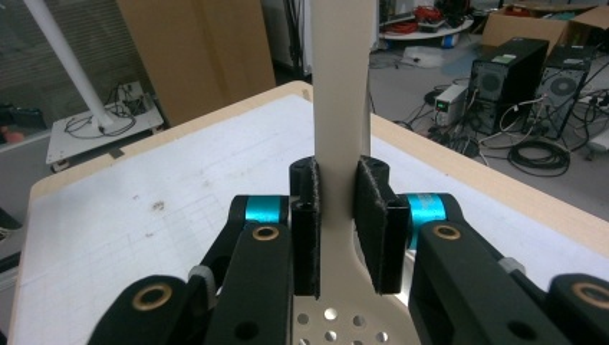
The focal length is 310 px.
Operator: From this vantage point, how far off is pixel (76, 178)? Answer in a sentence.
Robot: It's 54.3 centimeters away.
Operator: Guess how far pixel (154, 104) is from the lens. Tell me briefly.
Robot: Depth: 221.4 centimeters.
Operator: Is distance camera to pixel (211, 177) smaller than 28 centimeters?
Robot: No
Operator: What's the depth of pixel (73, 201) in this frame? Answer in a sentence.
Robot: That's 48.3 centimeters.
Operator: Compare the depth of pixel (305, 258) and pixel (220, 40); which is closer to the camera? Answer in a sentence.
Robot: It's pixel (305, 258).
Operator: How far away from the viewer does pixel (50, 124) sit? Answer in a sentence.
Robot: I'd say 229.9 centimeters.
